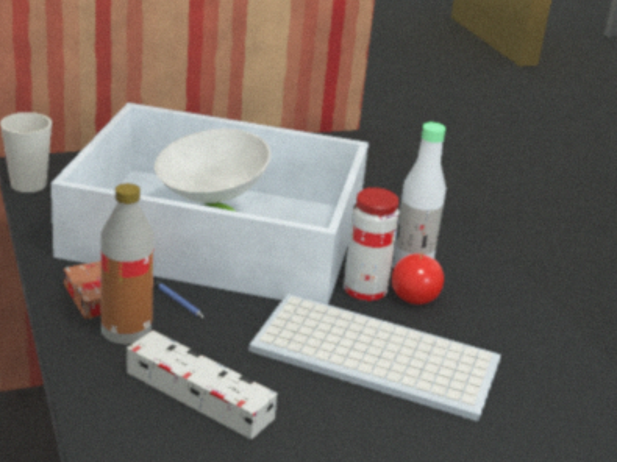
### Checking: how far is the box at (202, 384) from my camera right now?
120 cm.

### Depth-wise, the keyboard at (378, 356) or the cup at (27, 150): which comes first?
The keyboard.

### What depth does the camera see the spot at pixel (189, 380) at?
120 cm.

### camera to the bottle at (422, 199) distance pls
144 cm.

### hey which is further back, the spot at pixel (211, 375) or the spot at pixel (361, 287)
The spot at pixel (361, 287).

